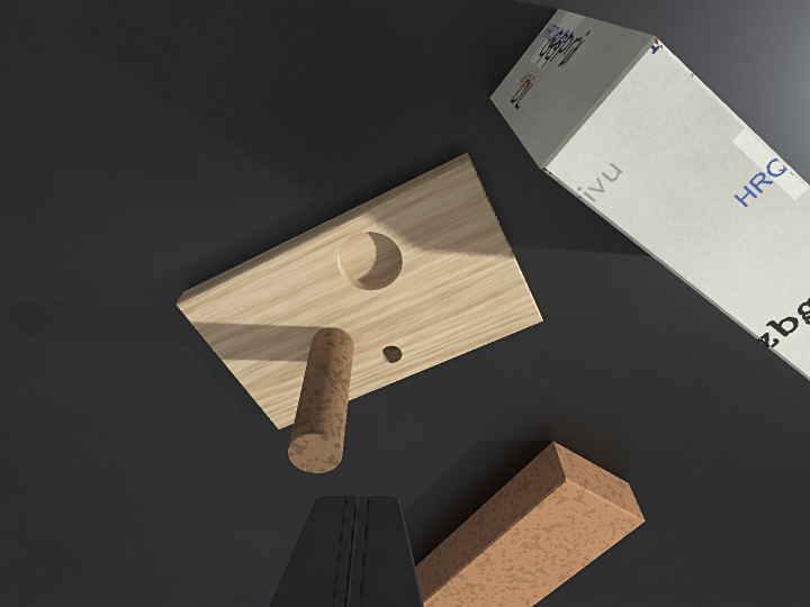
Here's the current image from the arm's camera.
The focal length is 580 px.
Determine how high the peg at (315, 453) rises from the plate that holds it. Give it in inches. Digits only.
2.3
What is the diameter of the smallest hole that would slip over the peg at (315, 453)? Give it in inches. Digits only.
0.6
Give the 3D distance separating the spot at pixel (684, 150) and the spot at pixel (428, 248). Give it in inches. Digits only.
3.9
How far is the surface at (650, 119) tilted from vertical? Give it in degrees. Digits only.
90
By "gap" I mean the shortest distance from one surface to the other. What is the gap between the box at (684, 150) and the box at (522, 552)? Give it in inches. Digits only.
3.9
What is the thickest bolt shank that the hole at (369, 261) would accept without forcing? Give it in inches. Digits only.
0.9
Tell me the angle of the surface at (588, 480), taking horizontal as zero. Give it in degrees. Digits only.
90
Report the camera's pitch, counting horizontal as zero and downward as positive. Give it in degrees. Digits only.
60
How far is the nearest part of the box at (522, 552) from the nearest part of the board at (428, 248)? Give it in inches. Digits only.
2.8
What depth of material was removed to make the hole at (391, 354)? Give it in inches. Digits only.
0.3
